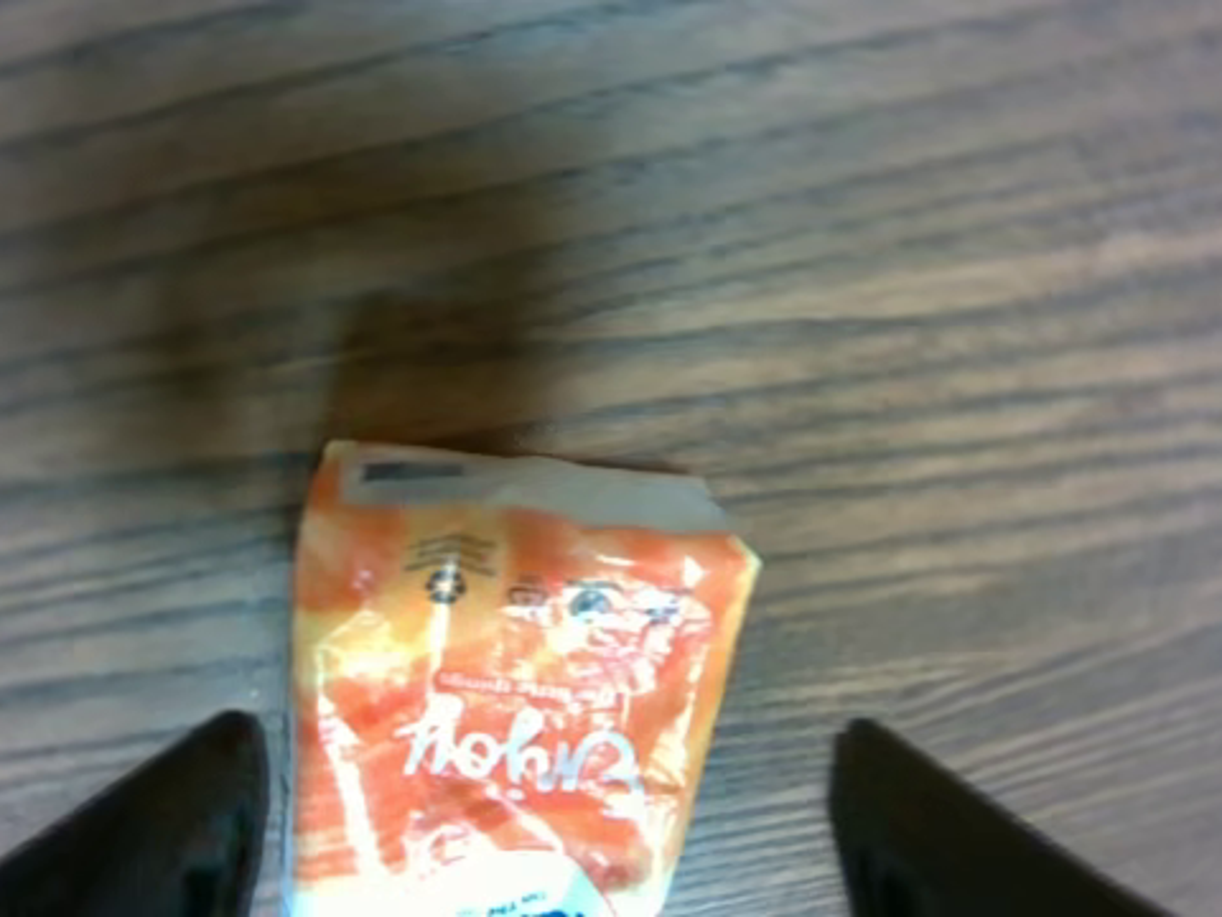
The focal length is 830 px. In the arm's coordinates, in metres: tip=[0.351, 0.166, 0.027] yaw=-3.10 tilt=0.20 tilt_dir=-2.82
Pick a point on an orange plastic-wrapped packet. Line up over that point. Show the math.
Orange plastic-wrapped packet: at (525, 584)
Spot straight below the gripper: (545, 728)
Offset right in the image ≈ -0.002 m
Offset up in the image ≈ 0.020 m
Image right, in the arm's axes = (cos(yaw), sin(yaw)) = (cos(-3.10), sin(-3.10)) = (-0.999, -0.042)
Image up, in the arm's axes = (-sin(yaw), cos(yaw)) = (0.042, -0.999)
Move = offset right × image right + offset up × image up = -0.002 × (-0.999, -0.042) + 0.020 × (0.042, -0.999) = (0.003, -0.020) m
Goal = tip + move = (0.351, 0.166) + (0.003, -0.020) = (0.354, 0.146) m
Length of the move = √(0.003² + (-0.020)²) = 0.02022 m
Lined up before moving (within 0.02 m)? 0.02022 ≥ 0.02, so no
